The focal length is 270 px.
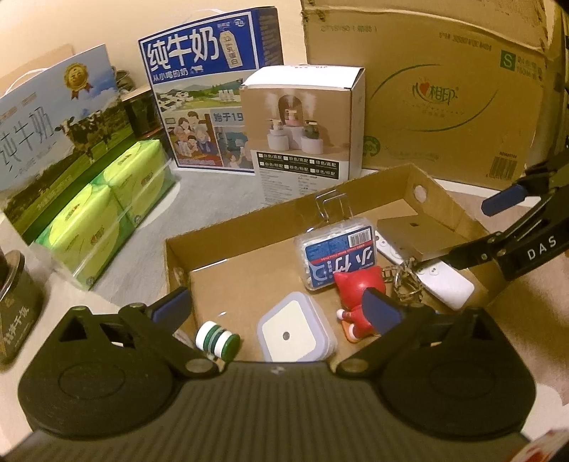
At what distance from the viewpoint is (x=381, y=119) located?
36.1 cm

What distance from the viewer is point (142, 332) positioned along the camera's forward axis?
2.85 inches

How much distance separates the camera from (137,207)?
14.82 inches

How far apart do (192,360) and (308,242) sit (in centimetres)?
19.5

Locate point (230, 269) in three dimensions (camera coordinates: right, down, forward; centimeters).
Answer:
(-5.5, 5.3, 30.6)

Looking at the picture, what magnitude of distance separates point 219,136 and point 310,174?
0.621 ft

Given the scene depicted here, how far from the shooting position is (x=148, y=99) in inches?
16.33

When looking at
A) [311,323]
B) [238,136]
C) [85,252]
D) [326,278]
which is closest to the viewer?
[311,323]

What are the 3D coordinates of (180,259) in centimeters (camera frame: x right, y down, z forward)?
(-11.2, 4.0, 29.1)

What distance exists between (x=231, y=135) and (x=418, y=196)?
0.302 meters

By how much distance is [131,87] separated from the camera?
1.071 metres

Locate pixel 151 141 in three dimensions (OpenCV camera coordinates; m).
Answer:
(-0.215, -0.143, 0.401)

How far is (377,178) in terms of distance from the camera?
1.040 feet

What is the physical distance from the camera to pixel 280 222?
0.307 metres

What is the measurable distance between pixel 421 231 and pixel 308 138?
170 millimetres

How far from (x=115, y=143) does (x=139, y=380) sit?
1.424 feet

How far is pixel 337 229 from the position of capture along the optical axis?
0.258 meters

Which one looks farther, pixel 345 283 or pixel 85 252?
pixel 85 252

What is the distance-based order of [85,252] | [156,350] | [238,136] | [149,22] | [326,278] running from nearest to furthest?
[156,350] → [326,278] → [85,252] → [238,136] → [149,22]

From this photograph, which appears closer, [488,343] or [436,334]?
[488,343]

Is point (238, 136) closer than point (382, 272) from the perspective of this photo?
No

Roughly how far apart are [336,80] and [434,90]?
6.85 inches

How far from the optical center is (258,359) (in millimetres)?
228
